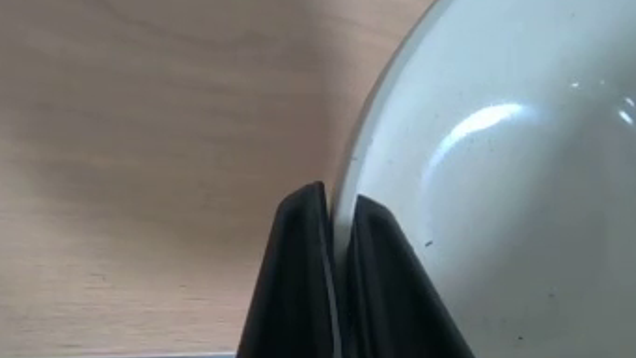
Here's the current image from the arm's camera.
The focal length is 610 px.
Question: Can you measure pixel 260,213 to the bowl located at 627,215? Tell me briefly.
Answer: Somewhere around 12.1 cm.

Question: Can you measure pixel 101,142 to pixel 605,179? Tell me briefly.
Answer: Somewhere around 15.0 cm.

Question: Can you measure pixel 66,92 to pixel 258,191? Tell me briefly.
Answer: Somewhere around 7.5 cm.

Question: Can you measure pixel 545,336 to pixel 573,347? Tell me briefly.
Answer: Somewhere around 0.8 cm.

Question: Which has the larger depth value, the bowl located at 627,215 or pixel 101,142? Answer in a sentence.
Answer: My answer is pixel 101,142.

